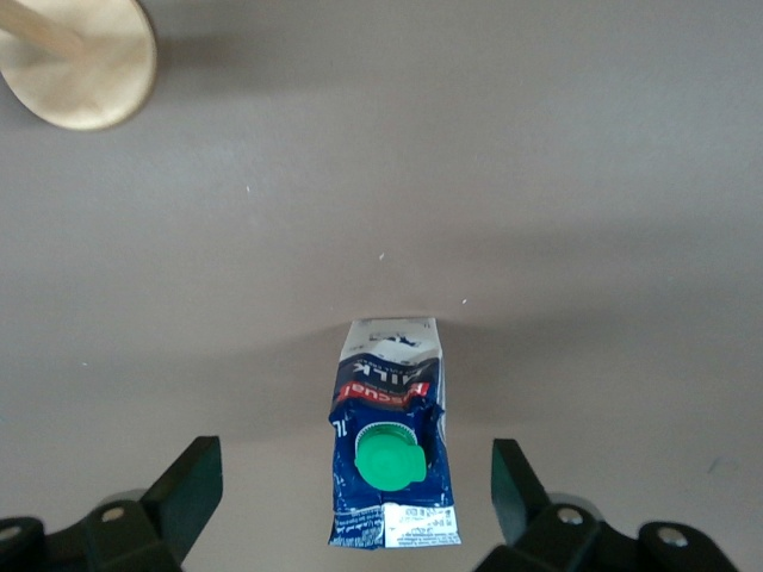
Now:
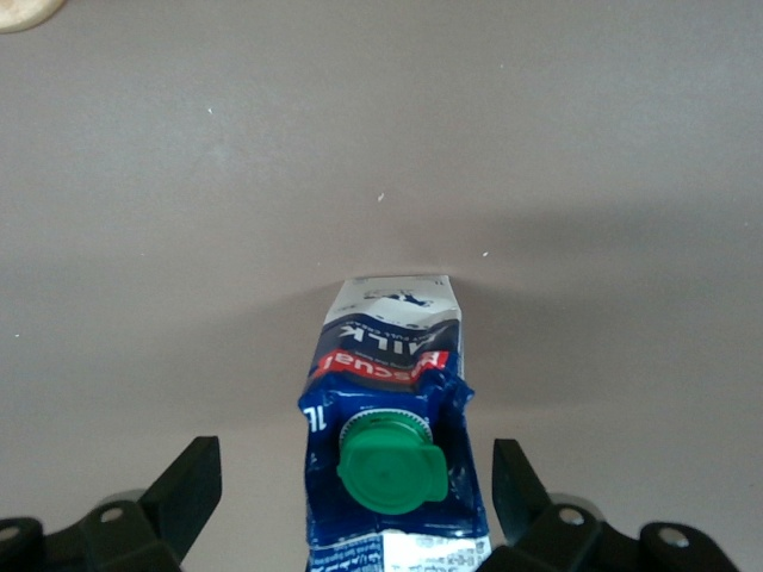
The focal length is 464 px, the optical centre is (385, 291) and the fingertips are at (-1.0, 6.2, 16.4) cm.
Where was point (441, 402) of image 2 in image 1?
[423, 417]
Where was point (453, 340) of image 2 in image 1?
[433, 374]
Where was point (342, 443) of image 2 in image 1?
[357, 445]
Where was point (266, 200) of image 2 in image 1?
[290, 258]
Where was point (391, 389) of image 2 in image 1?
[390, 409]
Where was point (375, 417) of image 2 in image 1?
[379, 427]
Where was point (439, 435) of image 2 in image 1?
[421, 439]
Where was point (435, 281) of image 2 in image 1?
[424, 324]
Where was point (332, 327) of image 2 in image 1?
[346, 363]
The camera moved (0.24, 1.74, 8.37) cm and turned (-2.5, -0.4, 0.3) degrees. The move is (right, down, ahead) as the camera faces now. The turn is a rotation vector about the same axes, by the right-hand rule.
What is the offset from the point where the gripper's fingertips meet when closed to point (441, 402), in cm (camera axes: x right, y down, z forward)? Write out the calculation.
In image 1: (423, 417)
Lens distortion: small
Corrected for the turn = (423, 417) rotated by (2.5, 0.4, -0.3) degrees = (426, 395)
Shift in x = 426 − 441 = -15 px
Pixels from centre = 426 − 385 = 41 px
Depth = (focal length × move right − pixels from centre × move ahead) / shift = (464 × 0.24 − 41 × 8.37) / (-15) = (111.36 − 343.17) / (-15) = -231.81 / (-15) = 15.5 cm
Right of the camera = (x − centre x) × depth / focal length = (441 − 385) × 15.5 / 464 = 1.9 cm
Down from the camera = (y − centre y) × depth / focal length = (402 − 291) × 15.5 / 464 = 3.7 cm
Offset = (right, down, depth) − fingertips = (1.9, 3.7, 15.5) − (-1.0, 6.2, 16.4) = (2.9, -2.5, -0.9) cm
Is that point where the fingertips would close? no
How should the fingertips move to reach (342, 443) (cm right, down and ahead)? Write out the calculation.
In image 1: (357, 445)
Lens distortion: small
Corrected for the turn = (357, 445) rotated by (2.5, 0.4, -0.3) degrees = (361, 423)
Shift in y = 423 − 443 = -20 px
Pixels from centre = 423 − 291 = 132 px
Depth = (focal length × move down − pixels from centre × move ahead) / shift = (464 × 1.74 − 132 × 8.37) / (-20) = (807.36 − 1104.84) / (-20) = -297.48 / (-20) = 14.9 cm
Right of the camera = (x − centre x) × depth / focal length = (342 − 385) × 14.9 / 464 = -1.4 cm
Down from the camera = (y − centre y) × depth / focal length = (443 − 291) × 14.9 / 464 = 4.9 cm
Offset = (right, down, depth) − fingertips = (-1.4, 4.9, 14.9) − (-1.0, 6.2, 16.4) = (-0.4, -1.3, -1.5) cm
Is that point where the fingertips would close? maybe
